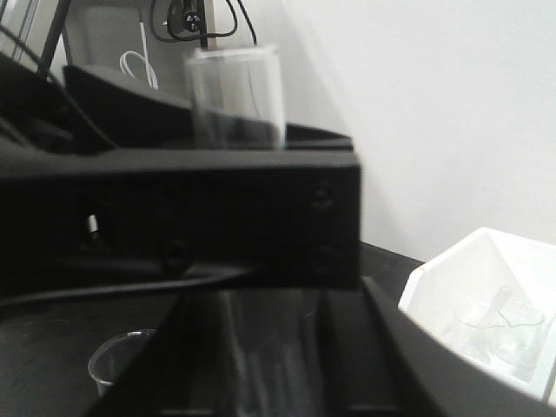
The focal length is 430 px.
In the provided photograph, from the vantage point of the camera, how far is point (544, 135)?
597 millimetres

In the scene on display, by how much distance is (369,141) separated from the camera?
0.81m

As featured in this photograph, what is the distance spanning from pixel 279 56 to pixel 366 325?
35.59 inches

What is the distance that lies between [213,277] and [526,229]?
67.7cm

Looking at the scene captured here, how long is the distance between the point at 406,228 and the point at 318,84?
1.085 ft

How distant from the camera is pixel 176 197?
70mm

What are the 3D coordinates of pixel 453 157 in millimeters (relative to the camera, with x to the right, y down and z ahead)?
(282, -60, 696)

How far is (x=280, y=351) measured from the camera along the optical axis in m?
0.09

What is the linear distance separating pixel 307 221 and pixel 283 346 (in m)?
0.03

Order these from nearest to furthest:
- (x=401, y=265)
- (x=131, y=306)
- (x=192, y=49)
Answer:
(x=131, y=306), (x=401, y=265), (x=192, y=49)

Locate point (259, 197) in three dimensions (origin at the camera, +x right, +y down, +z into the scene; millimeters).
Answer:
(-3, 0, 71)

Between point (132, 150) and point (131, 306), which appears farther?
point (131, 306)

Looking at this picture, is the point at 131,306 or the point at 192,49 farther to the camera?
the point at 192,49

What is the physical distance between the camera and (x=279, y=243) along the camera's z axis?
0.238 feet

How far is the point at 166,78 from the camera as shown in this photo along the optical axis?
871 millimetres

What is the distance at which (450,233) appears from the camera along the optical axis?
2.382 feet

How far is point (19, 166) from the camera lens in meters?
0.07

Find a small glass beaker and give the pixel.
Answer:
[116, 364]
